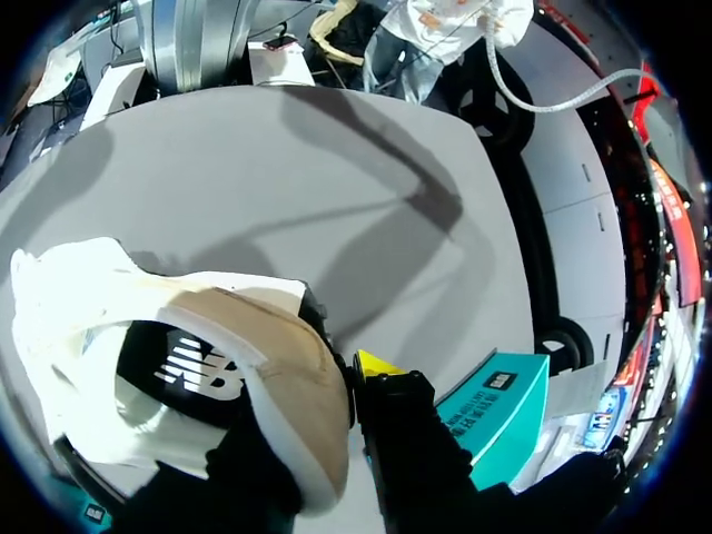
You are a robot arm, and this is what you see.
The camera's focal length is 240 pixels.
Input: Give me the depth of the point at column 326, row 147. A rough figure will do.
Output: 329 mm, roughly.
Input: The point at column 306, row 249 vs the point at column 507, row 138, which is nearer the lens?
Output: The closer one is the point at column 306, row 249.
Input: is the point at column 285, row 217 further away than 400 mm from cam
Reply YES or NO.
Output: NO
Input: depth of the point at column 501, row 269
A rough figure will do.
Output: About 497 mm.
